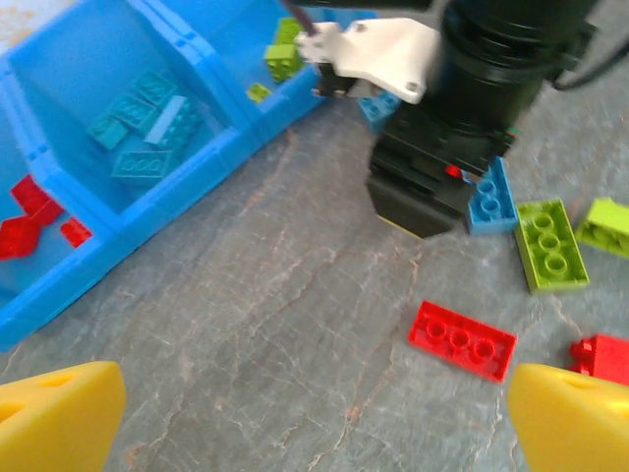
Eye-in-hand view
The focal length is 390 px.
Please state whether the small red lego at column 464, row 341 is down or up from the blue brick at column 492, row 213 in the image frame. down
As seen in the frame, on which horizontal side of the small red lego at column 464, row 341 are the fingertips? left
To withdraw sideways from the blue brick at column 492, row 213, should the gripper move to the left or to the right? left
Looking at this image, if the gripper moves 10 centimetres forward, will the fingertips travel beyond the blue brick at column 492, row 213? No
